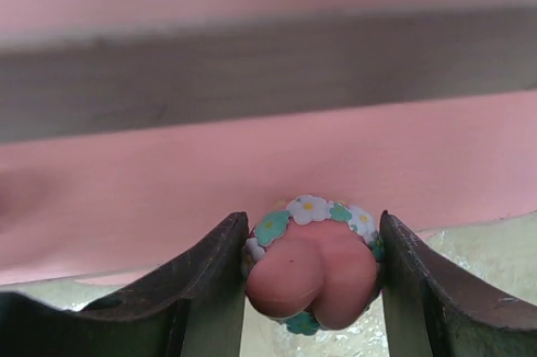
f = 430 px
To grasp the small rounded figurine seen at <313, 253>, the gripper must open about 1.5 in.
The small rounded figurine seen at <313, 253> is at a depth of 4.5 in.
